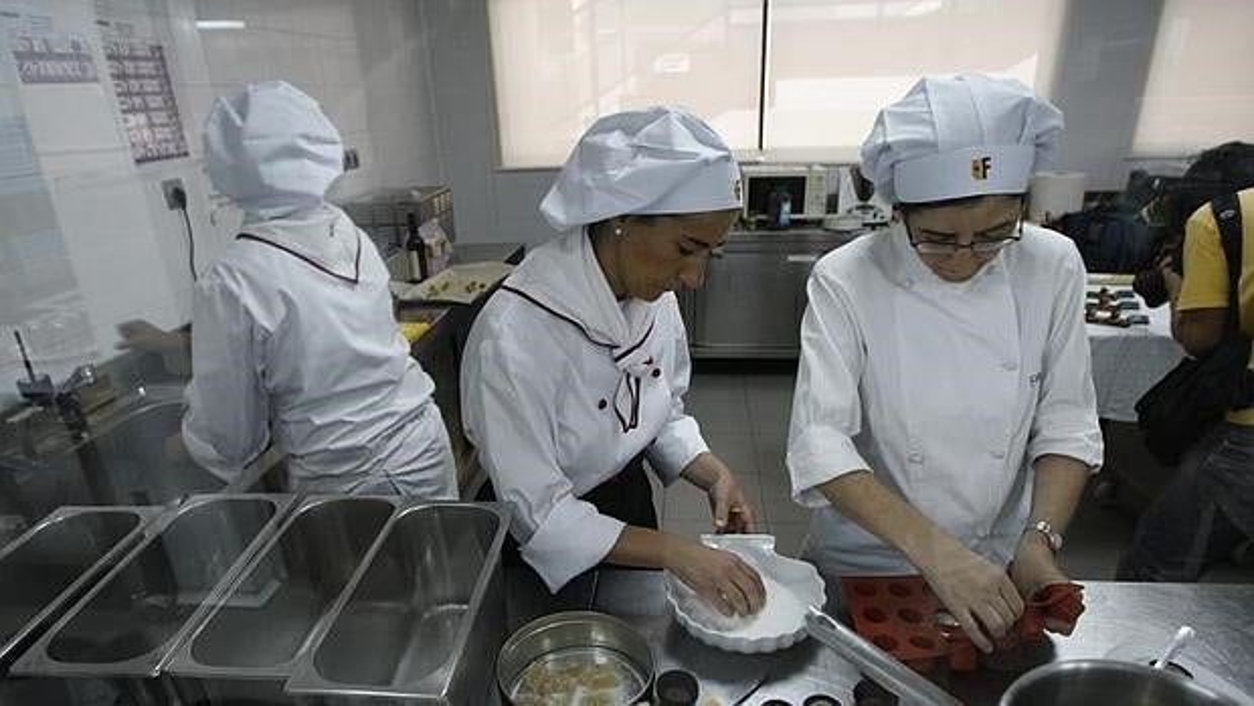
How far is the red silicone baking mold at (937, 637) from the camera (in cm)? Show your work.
Endpoints: (844, 609), (1085, 609)
Actual size: about 29.3 cm
Apparent size = 1085 - 844 = 241 px
Focal length: about 710 px
Depth = focal length * actual size / apparent size = 710 * 29.3 / 241 = 86.3 cm
